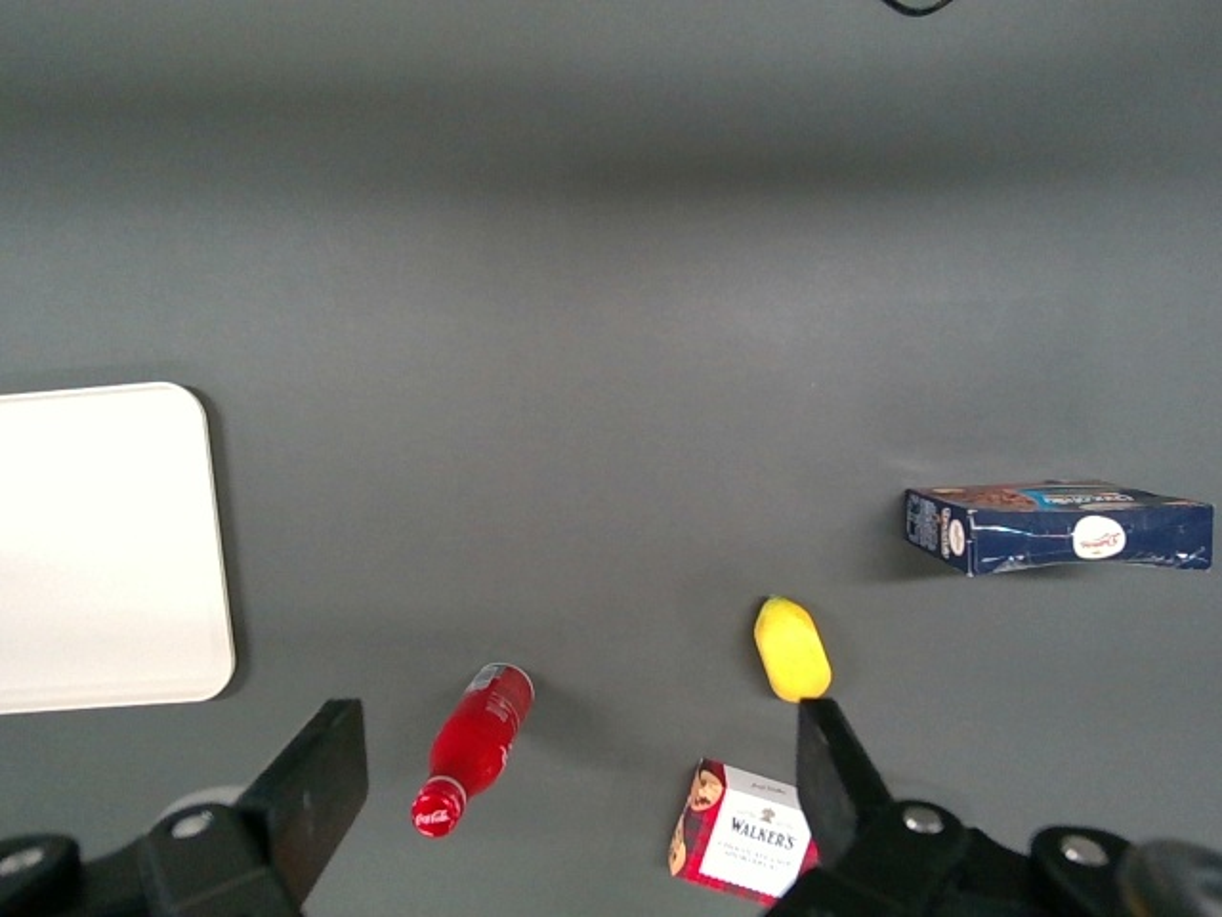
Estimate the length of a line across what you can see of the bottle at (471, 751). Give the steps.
Physical span: about 5.1 cm
Endpoints: (438, 735), (505, 769)
Span in pixels = sqrt((505 - 438)^2 + (769 - 735)^2) = 75 px
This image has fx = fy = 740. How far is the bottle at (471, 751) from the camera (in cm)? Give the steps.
Distance = focal length * physical span / span in pixels = 740 * 5.1 / 75 = 50.3 cm
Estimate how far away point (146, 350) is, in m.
0.604
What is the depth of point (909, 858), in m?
0.087
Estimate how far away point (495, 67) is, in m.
0.580
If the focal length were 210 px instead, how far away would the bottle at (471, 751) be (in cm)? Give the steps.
Distance = focal length * physical span / span in pixels = 210 * 5.1 / 75 = 14.3 cm
